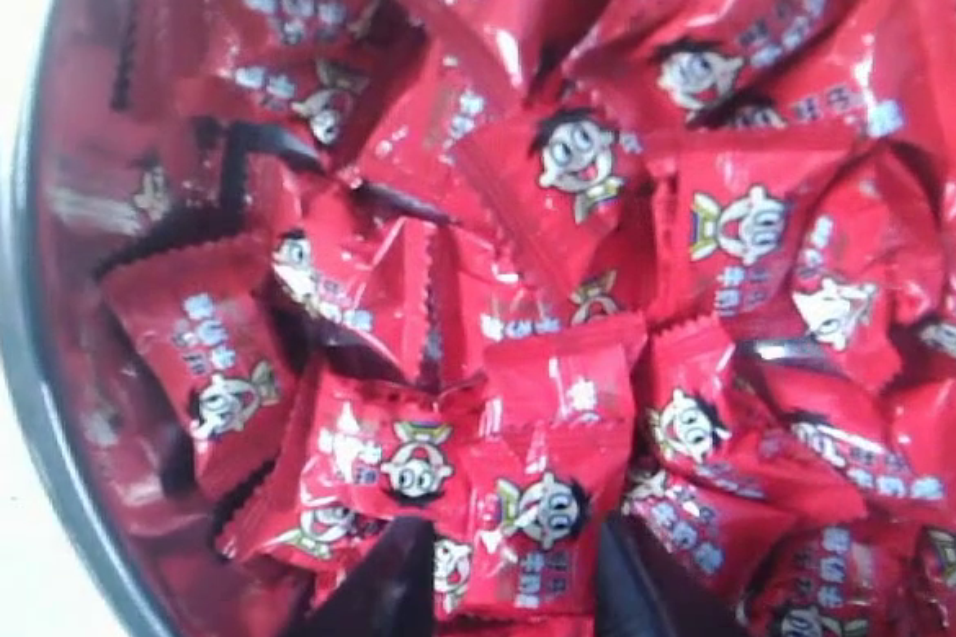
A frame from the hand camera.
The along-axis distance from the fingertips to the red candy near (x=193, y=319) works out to 0.035 metres.
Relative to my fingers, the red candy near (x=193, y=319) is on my left.
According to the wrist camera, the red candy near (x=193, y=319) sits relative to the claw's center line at 0.029 metres up.
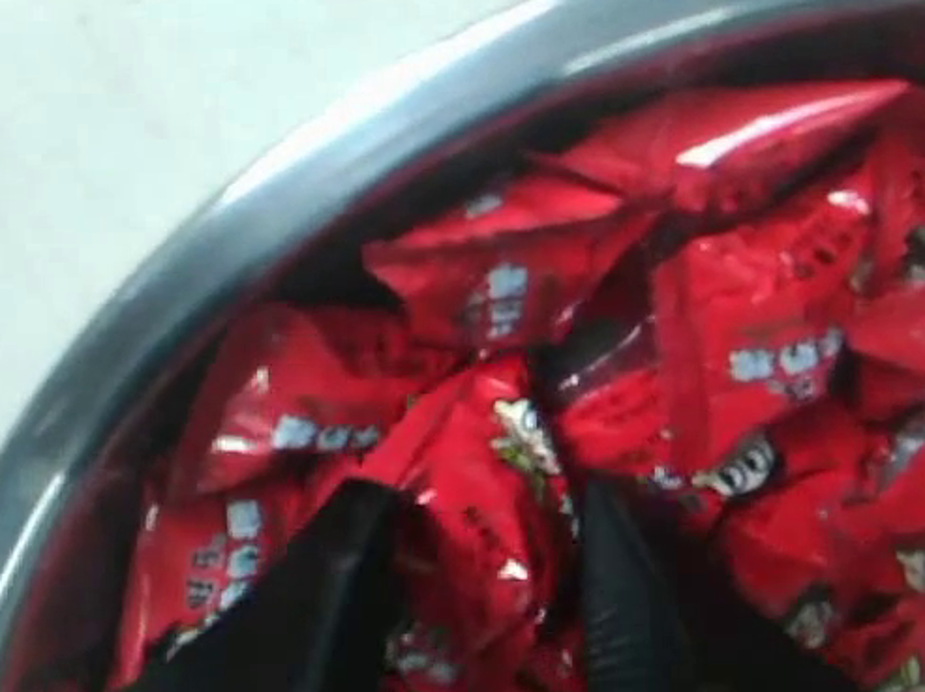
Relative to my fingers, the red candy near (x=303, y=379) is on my left.
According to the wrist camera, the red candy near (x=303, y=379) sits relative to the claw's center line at 0.027 metres up.
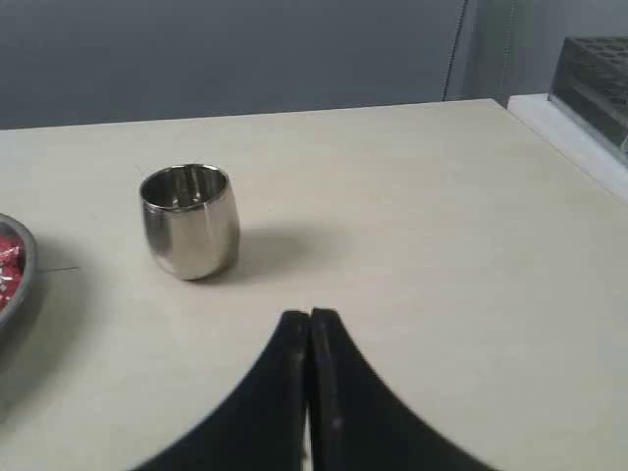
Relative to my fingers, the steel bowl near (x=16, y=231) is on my left.
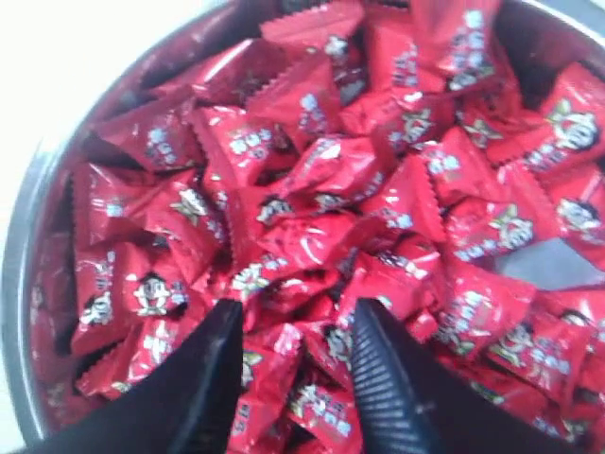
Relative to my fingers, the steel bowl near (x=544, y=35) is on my right.
